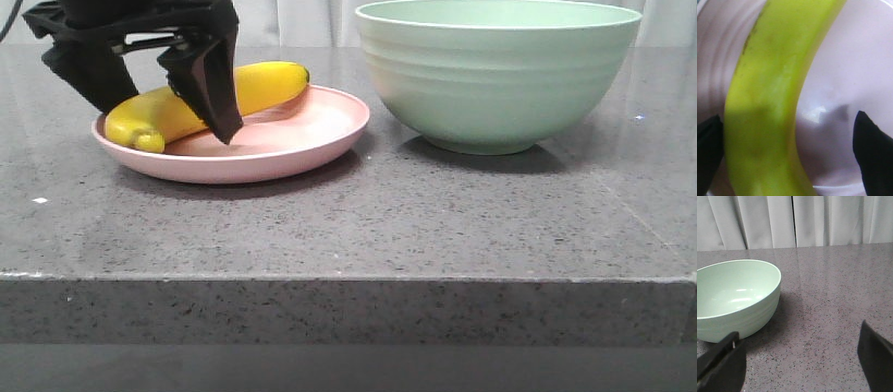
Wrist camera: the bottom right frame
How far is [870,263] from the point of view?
1.930 ft

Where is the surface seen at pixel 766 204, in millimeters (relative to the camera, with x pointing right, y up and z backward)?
(-100, 314, -706)

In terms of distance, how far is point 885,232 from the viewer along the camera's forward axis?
27.56 inches

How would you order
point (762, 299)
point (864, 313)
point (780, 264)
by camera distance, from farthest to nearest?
1. point (780, 264)
2. point (864, 313)
3. point (762, 299)

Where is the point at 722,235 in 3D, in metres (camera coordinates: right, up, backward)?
(-0.277, 0.223, -0.768)

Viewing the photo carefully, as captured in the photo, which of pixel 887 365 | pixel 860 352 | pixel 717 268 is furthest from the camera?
pixel 717 268

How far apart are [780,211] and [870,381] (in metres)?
0.692

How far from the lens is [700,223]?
0.752m

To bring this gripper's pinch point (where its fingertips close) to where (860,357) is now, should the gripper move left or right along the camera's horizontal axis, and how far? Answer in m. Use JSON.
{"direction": "right", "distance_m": 0.032}

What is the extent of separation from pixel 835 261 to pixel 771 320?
31.3cm

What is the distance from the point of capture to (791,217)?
712 mm

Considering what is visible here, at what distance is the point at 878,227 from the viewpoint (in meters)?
0.692

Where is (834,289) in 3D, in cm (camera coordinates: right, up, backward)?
(9.7, 1.2, -48.9)

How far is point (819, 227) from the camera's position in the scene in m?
0.722

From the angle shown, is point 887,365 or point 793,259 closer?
point 887,365

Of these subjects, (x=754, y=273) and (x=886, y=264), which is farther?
(x=886, y=264)

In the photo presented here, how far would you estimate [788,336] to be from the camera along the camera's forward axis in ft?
1.199

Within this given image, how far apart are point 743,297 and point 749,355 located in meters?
0.150

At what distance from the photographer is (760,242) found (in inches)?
30.66

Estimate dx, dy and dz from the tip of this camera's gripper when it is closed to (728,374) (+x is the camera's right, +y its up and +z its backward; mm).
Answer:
(-35, -8, 23)

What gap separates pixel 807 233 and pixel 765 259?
0.186 m

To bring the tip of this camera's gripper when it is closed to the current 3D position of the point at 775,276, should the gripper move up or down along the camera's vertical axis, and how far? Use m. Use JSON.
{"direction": "up", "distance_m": 0.064}

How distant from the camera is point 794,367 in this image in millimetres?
311

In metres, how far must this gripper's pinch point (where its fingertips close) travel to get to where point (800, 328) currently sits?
0.267

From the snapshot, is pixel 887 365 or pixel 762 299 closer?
pixel 887 365

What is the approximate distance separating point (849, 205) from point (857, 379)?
0.570m

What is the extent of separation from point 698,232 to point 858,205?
59.4 centimetres
